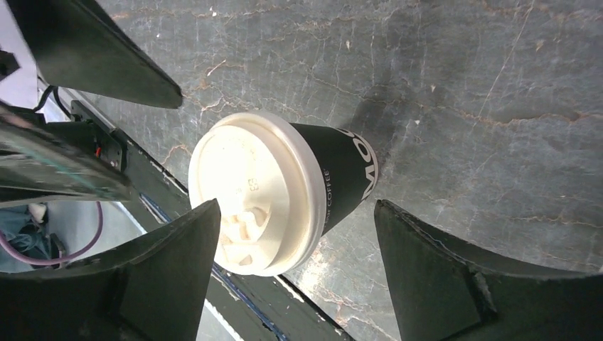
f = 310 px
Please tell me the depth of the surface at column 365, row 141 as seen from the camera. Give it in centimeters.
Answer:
23.4 centimeters
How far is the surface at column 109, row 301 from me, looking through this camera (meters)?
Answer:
0.061 meters
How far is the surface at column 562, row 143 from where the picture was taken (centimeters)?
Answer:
16.9 centimeters
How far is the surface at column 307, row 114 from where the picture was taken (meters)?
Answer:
0.267 meters
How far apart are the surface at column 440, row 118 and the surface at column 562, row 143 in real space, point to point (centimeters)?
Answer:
6.5 centimeters
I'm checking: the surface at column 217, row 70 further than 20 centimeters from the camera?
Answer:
Yes
